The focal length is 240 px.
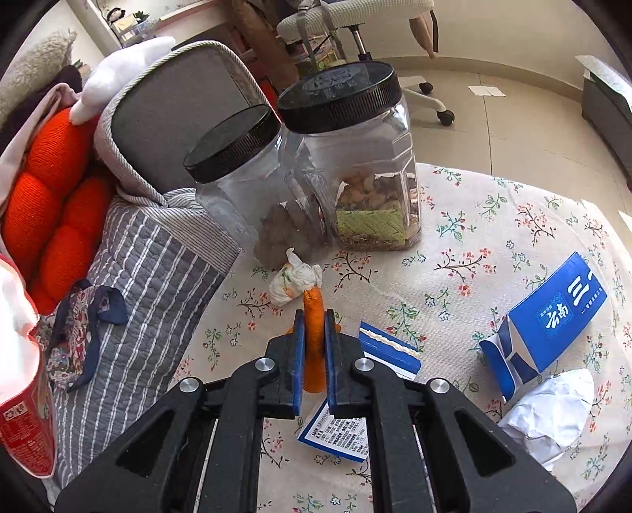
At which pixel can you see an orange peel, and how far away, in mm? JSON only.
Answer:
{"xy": [312, 315], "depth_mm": 108}

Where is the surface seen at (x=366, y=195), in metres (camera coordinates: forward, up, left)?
(0.192, 0.052, -0.041)

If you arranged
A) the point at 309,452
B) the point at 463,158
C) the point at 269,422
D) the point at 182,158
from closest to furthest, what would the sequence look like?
the point at 309,452, the point at 269,422, the point at 182,158, the point at 463,158

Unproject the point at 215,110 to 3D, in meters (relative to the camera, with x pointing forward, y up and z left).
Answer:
(0.256, 0.192, 0.131)

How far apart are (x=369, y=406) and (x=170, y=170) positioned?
294 mm

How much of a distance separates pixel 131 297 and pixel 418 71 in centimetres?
155.5

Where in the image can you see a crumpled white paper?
[549,414]

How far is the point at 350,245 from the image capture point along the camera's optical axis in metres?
0.246

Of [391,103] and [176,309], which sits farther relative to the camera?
[176,309]

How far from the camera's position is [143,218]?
229 millimetres

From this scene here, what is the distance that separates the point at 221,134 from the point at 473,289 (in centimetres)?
25.5

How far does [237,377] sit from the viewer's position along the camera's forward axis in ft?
0.223

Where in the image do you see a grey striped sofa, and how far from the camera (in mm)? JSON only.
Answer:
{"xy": [150, 276], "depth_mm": 228}

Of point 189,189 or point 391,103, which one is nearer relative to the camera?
point 391,103

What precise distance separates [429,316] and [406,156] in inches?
5.11

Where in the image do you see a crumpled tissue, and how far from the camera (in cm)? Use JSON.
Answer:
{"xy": [294, 278], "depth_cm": 22.8}

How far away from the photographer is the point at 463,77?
82.3 centimetres

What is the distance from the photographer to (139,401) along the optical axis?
218 millimetres

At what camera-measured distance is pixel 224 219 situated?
0.212 meters

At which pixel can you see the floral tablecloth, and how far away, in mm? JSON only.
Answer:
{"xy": [474, 220], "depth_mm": 211}

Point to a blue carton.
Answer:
(549, 315)

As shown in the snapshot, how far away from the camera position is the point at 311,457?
15.6 cm

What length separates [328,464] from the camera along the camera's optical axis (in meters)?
0.149
